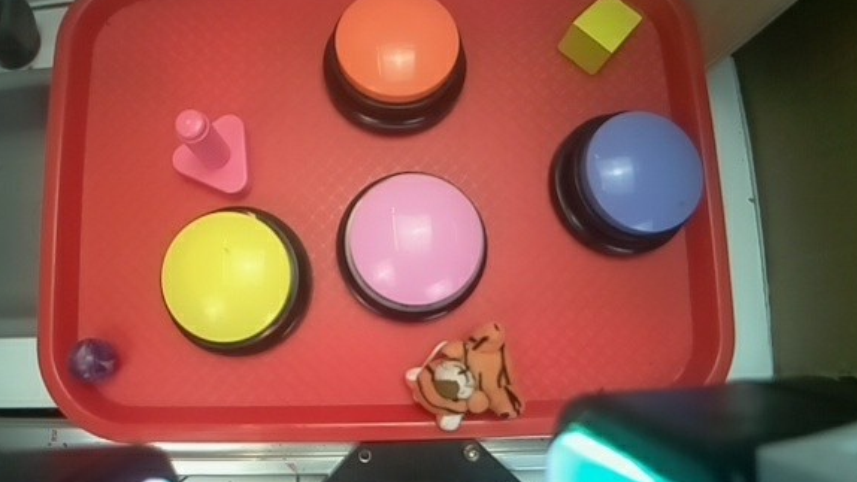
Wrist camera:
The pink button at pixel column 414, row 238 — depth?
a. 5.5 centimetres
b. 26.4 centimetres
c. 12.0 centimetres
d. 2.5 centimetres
b. 26.4 centimetres
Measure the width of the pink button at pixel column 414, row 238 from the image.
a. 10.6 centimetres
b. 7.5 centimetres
b. 7.5 centimetres
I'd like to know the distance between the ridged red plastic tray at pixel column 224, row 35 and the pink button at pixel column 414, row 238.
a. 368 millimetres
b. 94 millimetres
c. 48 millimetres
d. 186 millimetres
d. 186 millimetres
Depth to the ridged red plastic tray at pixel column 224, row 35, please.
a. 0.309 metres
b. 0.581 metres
a. 0.309 metres
